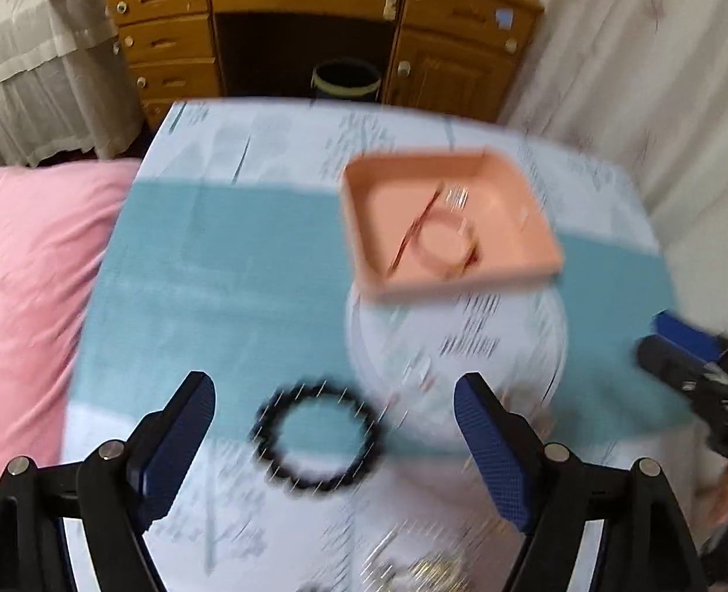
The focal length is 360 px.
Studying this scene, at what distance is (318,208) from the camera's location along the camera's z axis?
31.7cm

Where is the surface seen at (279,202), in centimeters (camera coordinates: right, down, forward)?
(-7.6, -8.5, 31.5)

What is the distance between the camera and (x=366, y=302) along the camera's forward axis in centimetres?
28.6

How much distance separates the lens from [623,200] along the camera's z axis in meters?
0.398

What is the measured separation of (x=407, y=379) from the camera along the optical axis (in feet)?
0.876

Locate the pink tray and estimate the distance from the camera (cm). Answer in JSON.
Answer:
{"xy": [450, 220], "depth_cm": 32.8}

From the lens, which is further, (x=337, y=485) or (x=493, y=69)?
(x=493, y=69)

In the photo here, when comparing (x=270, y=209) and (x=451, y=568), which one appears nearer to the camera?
(x=451, y=568)

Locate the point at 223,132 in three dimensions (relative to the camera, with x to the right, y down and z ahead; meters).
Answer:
(-0.152, -0.180, 0.344)

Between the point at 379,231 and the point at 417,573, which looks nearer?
the point at 417,573

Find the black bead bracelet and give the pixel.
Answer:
[318, 437]

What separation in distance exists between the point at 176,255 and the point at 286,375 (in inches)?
5.63

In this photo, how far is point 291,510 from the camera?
0.217 meters

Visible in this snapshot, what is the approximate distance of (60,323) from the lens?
0.365 meters

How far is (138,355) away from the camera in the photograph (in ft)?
0.797

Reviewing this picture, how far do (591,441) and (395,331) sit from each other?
214 mm

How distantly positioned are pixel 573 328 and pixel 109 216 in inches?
23.95

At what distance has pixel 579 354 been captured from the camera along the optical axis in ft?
0.967

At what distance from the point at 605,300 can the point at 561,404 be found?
133 millimetres
